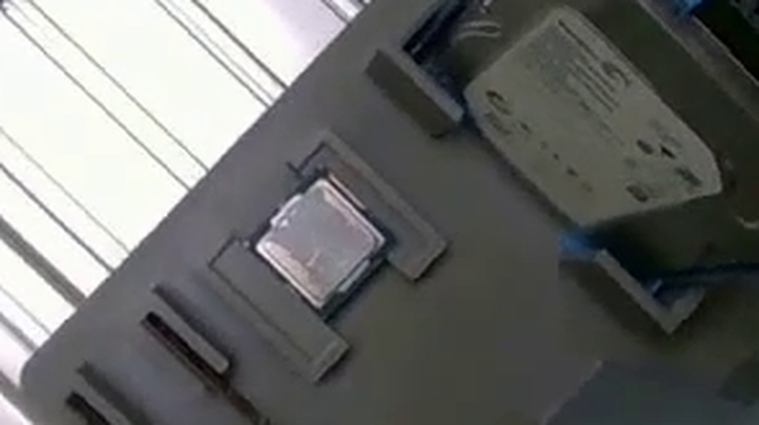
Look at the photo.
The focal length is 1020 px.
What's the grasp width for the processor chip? I'd say 36 millimeters.
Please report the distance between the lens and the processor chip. Somewhere near 334 millimeters.
